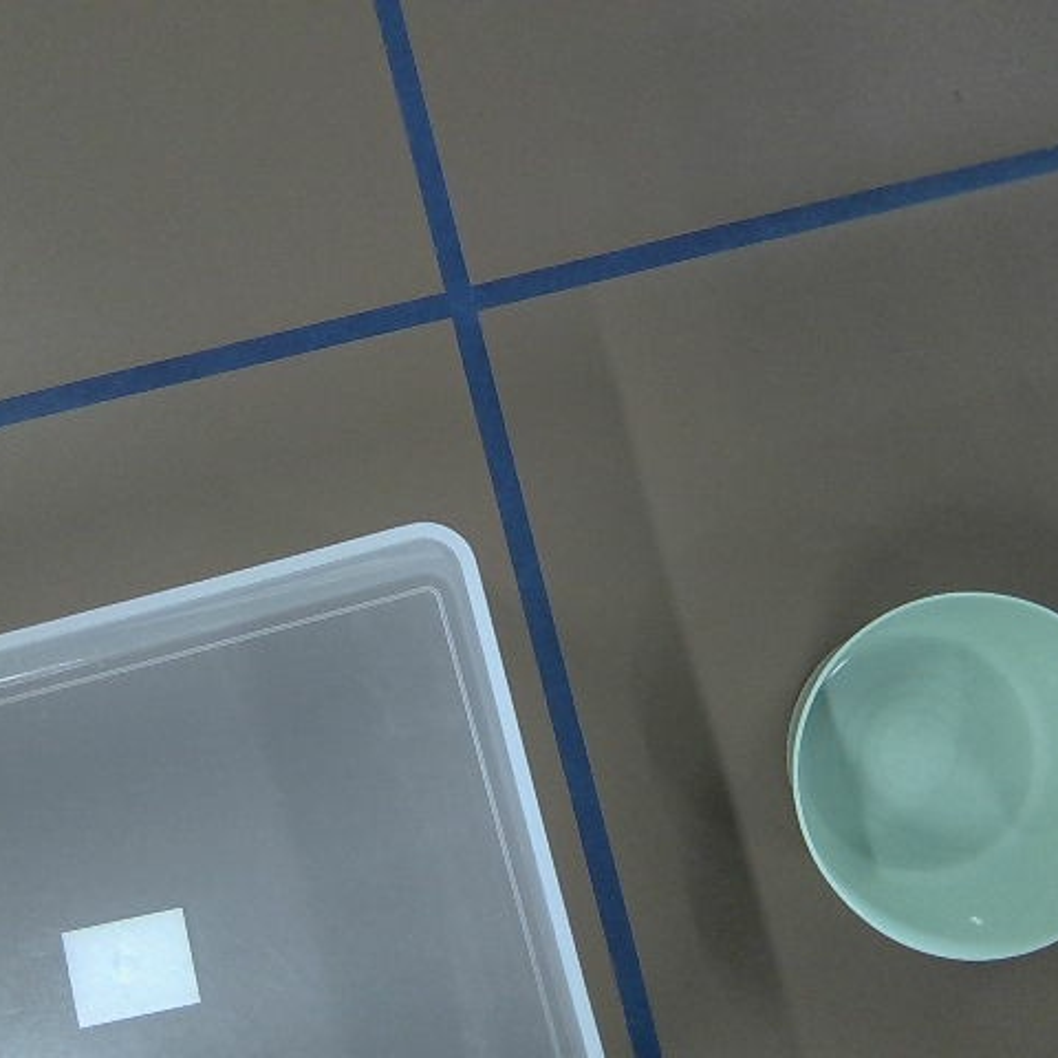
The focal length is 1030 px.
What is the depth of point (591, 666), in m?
0.378
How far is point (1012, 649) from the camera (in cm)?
37.0
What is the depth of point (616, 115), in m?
0.389
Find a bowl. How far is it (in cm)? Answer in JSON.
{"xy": [973, 770], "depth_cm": 37.6}
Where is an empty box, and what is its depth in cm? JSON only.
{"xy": [219, 748], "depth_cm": 37.3}
